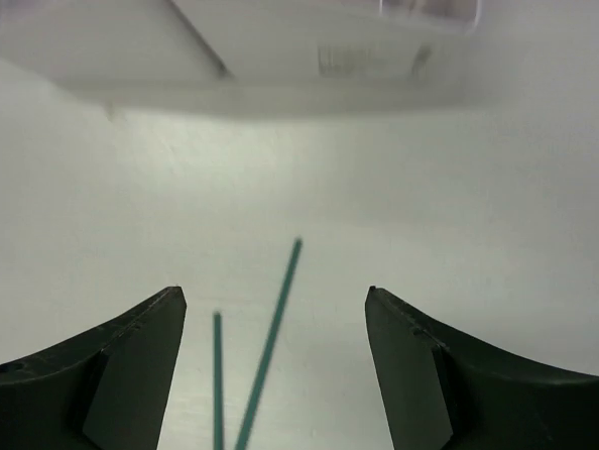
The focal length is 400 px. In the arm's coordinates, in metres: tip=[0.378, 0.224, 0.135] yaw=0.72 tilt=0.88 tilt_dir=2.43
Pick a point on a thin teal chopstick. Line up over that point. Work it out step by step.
Thin teal chopstick: at (259, 380)
Going straight down, the gripper lands at: (307, 273)
Offset right in the picture ≈ -0.035 m
Offset up in the picture ≈ -0.077 m
Picture right, in the arm's axes = (cos(yaw), sin(yaw)) = (cos(0.72), sin(0.72)) = (0.752, 0.659)
Picture up, in the arm's axes = (-sin(yaw), cos(yaw)) = (-0.659, 0.752)
Move = offset right × picture right + offset up × picture up = -0.035 × (0.752, 0.659) + (-0.077) × (-0.659, 0.752) = (0.024, -0.081) m
New position = tip + move = (0.378, 0.224) + (0.024, -0.081) = (0.402, 0.143) m
Distance to move = √(0.024² + (-0.081)²) = 0.084 m
Lined up before moving (within 0.02 m)? 0.084 ≥ 0.02, so no
